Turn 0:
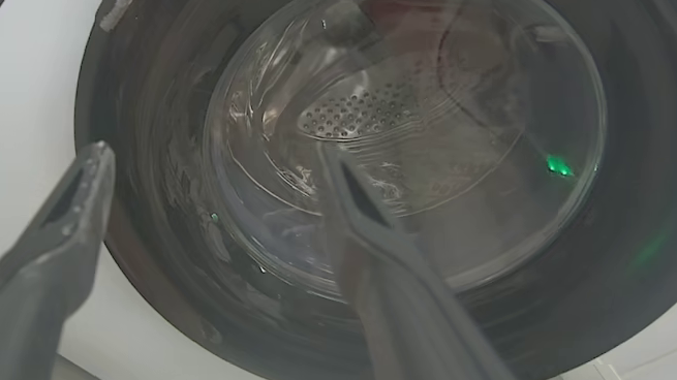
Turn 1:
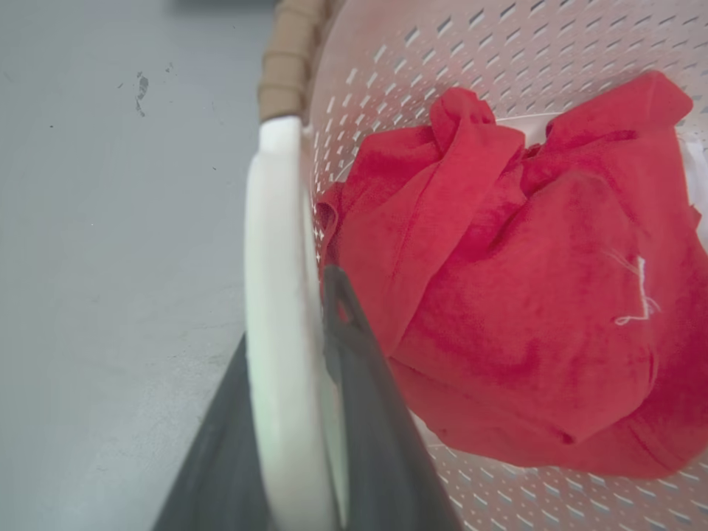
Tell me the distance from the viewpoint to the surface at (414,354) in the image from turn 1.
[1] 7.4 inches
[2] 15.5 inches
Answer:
[1]
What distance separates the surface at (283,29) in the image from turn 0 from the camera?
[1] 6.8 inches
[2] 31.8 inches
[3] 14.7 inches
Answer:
[3]
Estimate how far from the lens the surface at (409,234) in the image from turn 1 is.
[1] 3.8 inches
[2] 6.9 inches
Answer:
[2]
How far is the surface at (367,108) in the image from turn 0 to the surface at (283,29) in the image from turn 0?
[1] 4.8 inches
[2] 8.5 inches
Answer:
[1]
